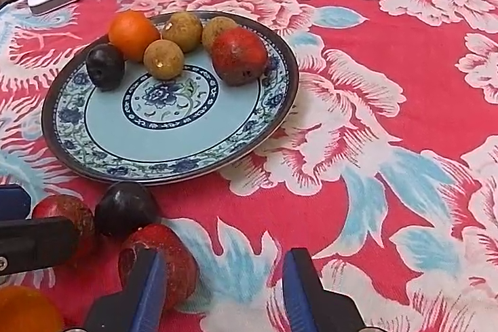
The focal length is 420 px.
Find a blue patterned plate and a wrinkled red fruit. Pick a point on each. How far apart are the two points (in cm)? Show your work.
Blue patterned plate: at (148, 130), depth ≈ 22.3 cm
Wrinkled red fruit: at (182, 271), depth ≈ 14.5 cm
Difference across the image ≈ 6.1 cm
Depth difference = 22.3 - 14.5 = 7.8 cm
Distance = √(difference across the image² + depth difference²) = √(6.1² + 7.8²) = 9.9 cm
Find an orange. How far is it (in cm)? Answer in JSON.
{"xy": [132, 32], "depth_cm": 24.4}
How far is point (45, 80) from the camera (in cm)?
27.0
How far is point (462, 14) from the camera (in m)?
0.28
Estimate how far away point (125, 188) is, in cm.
17.1
